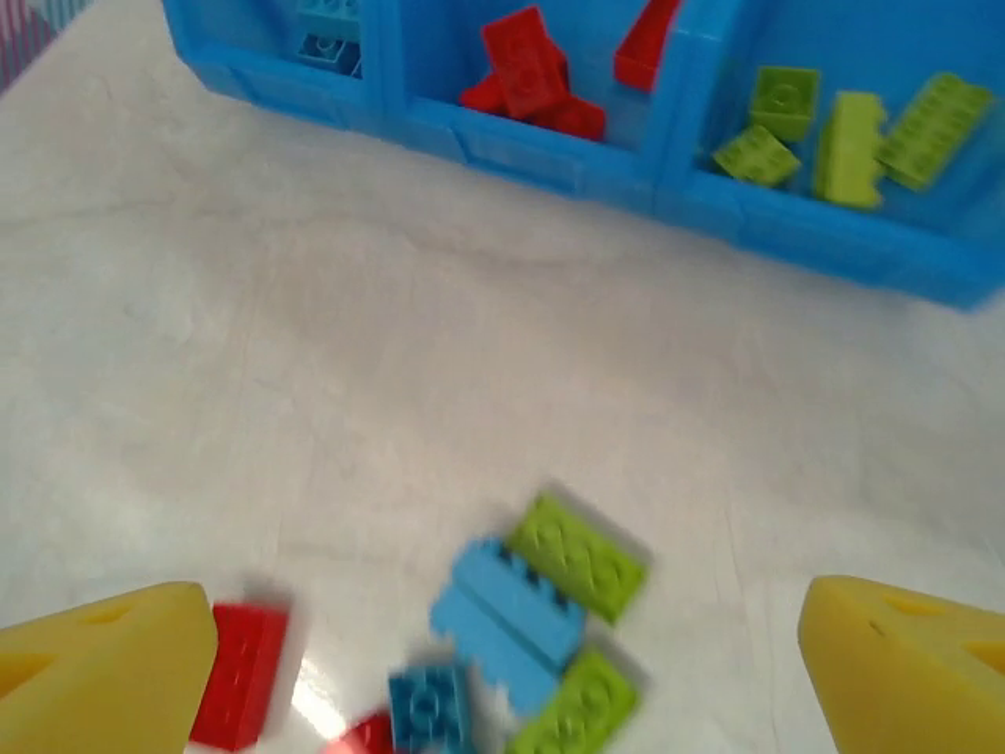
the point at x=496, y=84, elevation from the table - 3.8 centimeters
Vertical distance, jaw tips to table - 22.0 centimeters
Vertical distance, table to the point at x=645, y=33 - 2.4 centimeters
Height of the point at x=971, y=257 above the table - 5.7 centimeters
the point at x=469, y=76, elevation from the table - 1.8 centimeters
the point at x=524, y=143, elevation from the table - 5.4 centimeters
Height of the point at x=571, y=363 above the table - 0.0 centimeters
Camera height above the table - 31.7 centimeters
